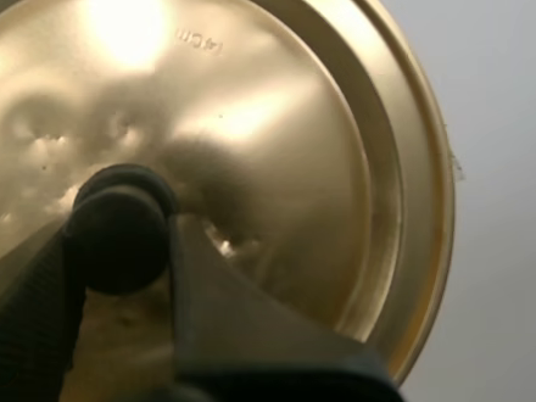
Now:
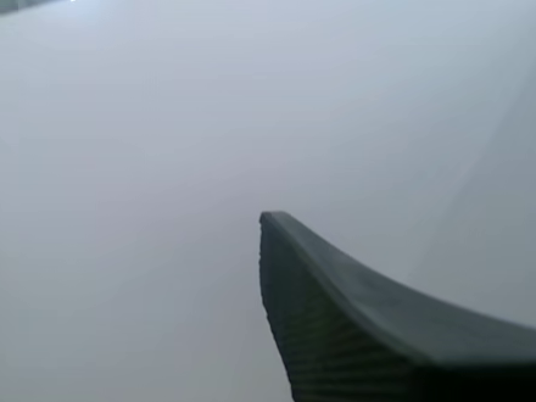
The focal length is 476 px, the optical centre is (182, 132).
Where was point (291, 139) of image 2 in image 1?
[473, 119]
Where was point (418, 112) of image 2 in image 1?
out of view
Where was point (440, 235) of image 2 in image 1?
out of view
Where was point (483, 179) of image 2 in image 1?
out of view
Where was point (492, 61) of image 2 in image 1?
out of view
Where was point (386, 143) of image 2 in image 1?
out of view
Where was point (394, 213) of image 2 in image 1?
out of view
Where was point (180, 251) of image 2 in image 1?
hidden
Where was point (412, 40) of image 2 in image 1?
out of view
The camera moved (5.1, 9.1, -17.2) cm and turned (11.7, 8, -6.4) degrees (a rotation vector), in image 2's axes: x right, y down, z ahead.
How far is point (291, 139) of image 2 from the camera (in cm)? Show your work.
Match in image 1: (473, 119)
Lens distortion: small
With the camera's turn undone = (473, 119) rotated by (-11.7, -8, 6.4) degrees = (388, 242)
Shift in y = 242 - 139 = 103 px
Pixels from centre = 242 - 132 = 110 px
Depth = (focal length * move down - pixels from centre * move ahead) / shift = (476 * 9.1 - 110 * (-17.2)) / 103 = (4331.6 - (-1892)) / 103 = 6223.6 / 103 = 60.4 cm
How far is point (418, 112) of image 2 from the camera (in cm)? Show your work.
Match in image 1: out of view, so can't triangulate
Depth ≈ 62.3 cm
